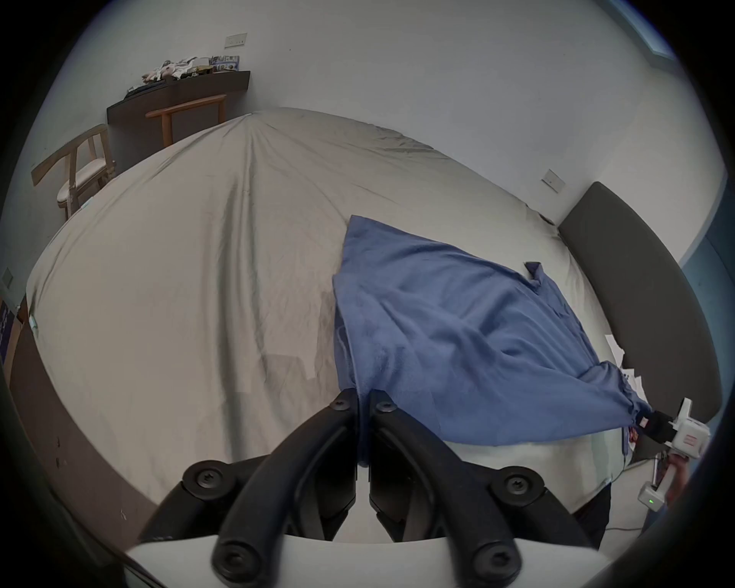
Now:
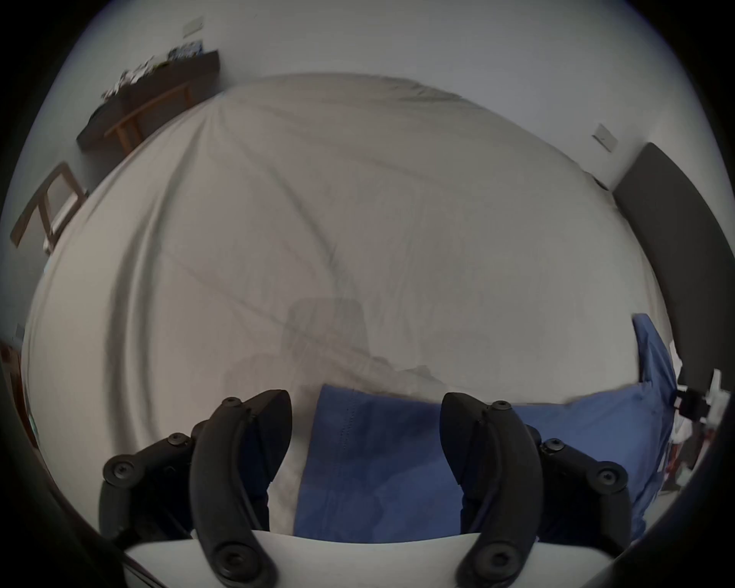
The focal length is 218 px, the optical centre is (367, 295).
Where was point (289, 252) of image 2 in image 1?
[331, 217]
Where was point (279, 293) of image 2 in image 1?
[328, 227]
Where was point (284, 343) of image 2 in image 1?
[331, 241]
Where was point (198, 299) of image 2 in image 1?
[290, 224]
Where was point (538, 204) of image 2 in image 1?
[460, 220]
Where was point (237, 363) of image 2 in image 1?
[312, 244]
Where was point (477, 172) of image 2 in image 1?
[422, 201]
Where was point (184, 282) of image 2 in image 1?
[280, 217]
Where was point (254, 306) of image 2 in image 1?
[318, 230]
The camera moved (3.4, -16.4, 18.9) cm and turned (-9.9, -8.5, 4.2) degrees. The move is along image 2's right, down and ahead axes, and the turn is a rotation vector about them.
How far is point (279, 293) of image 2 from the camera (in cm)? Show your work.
In image 1: (328, 227)
Lens distortion: small
Without the rotation = (328, 227) rotated by (9.9, 8.5, -4.2) degrees = (353, 187)
Parallax in y = 187 - 293 = -106 px
Pixels from centre = 187 - 295 = -108 px
Depth = (focal length · move down - pixels from centre · move ahead) / parallax = (218 · (-16.4) - (-108) · 18.9) / (-106) = (-3575.2 - (-2041.2)) / (-106) = -1534 / (-106) = 14.5 cm
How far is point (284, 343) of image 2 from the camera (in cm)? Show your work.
In image 1: (331, 241)
Lens distortion: small
Without the rotation = (331, 241) rotated by (9.9, 8.5, -4.2) degrees = (357, 202)
Parallax in y = 202 - 343 = -141 px
Pixels from centre = 202 - 295 = -93 px
Depth = (focal length · move down - pixels from centre · move ahead) / parallax = (218 · (-16.4) - (-93) · 18.9) / (-141) = (-3575.2 - (-1757.7)) / (-141) = -1817.5 / (-141) = 12.9 cm
